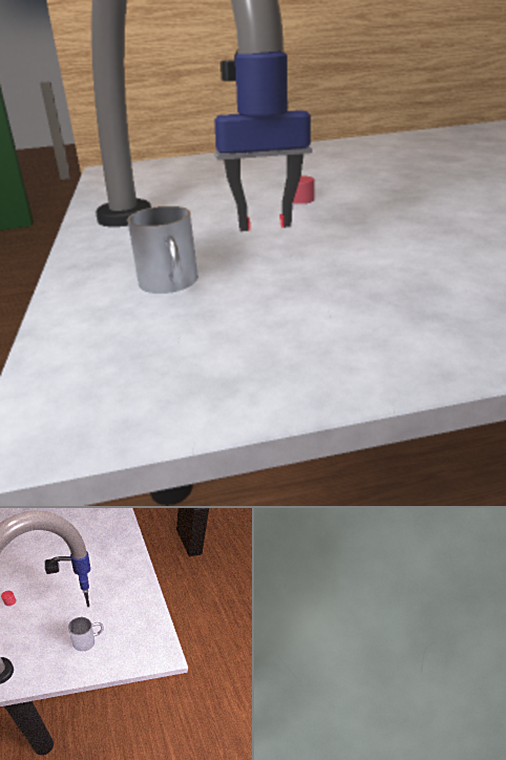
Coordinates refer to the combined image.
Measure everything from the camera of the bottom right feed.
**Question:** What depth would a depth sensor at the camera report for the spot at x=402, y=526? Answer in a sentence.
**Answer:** It's about 21.5 cm away.

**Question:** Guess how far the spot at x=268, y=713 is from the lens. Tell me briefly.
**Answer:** Around 21.7 cm.

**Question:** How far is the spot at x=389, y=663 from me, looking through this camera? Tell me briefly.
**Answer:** Around 22.1 cm.

